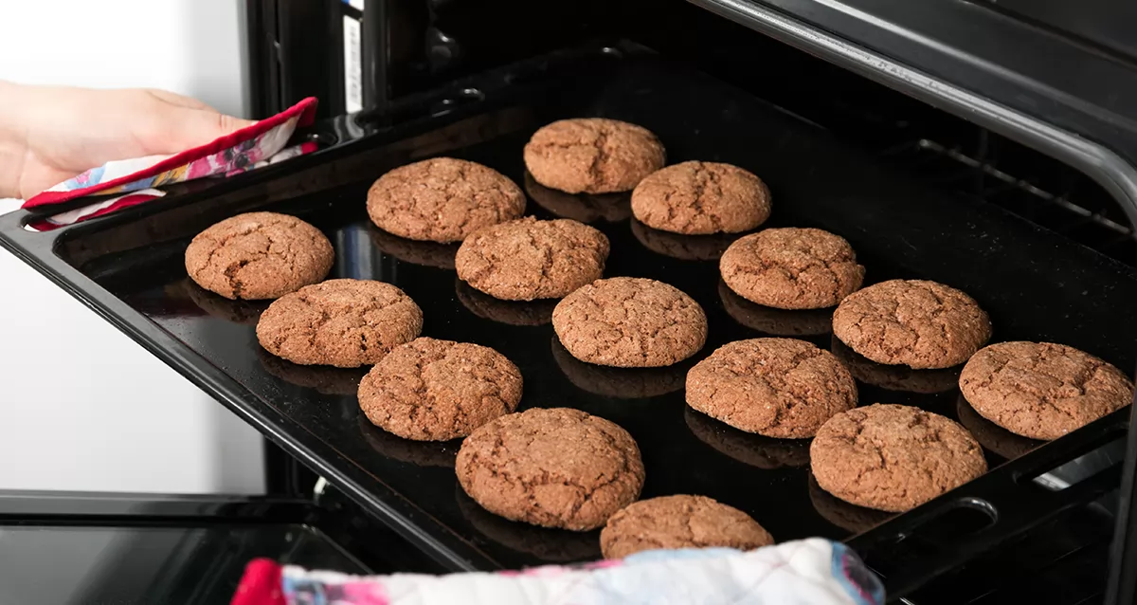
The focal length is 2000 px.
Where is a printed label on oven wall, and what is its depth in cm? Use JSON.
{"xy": [352, 64], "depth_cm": 105.5}
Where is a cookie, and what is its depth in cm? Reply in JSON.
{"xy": [551, 468], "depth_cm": 79.3}
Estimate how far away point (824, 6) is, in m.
0.707
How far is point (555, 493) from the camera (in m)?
0.782
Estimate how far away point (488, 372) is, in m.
0.864
